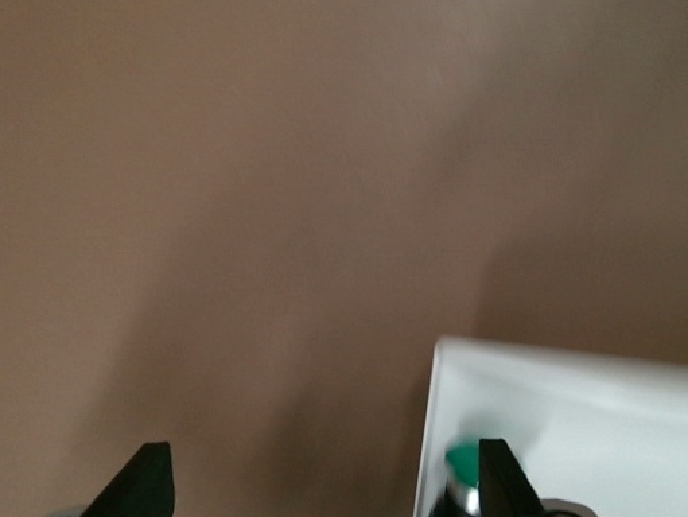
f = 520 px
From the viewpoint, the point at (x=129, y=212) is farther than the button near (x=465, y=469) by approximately 4.1 inches.
